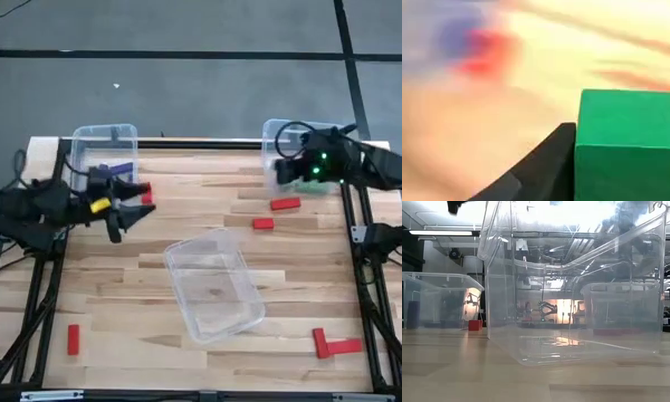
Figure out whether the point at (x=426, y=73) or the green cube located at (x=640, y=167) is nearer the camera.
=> Pretty sure it's the green cube located at (x=640, y=167).
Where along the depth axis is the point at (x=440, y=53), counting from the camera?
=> About 510 mm.
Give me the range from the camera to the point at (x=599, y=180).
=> Looks like 82 mm.
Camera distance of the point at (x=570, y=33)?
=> Somewhere near 460 mm.
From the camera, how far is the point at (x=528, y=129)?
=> I'd say 451 mm.
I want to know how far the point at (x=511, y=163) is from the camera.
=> 451 mm, roughly.
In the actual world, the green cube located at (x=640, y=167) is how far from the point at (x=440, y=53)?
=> Just about 460 mm.
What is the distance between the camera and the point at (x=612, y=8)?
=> That's 434 mm.
